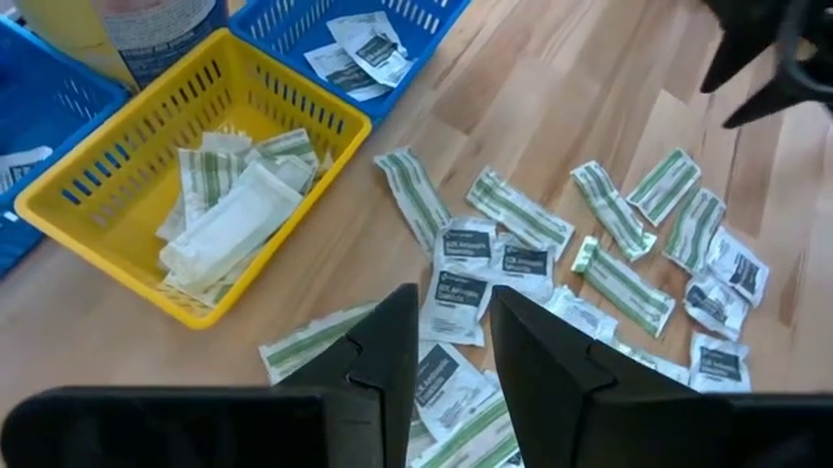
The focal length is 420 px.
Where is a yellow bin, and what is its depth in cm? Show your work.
Position in the image: (99, 200)
Endpoints: (108, 272), (277, 63)
Span in pixels = √((277 - 108)² + (272 - 63)²) = 269 px
Physical span ≈ 15.1 cm
Depth = focal length · physical span / span in pixels = 420 · 15.1 / 269 = 23.6 cm
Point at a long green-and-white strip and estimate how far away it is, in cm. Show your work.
Position in the image: (646, 304)
Endpoints: (580, 253), (667, 321)
Span in pixels = √((667 - 580)² + (321 - 253)²) = 110 px
Physical span ≈ 8.4 cm
Depth = focal length · physical span / span in pixels = 420 · 8.4 / 110 = 32.1 cm
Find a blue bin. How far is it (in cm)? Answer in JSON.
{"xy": [281, 25], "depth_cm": 30.0}
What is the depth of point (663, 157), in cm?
37.7
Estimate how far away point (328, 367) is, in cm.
6.4
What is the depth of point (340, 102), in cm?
25.8
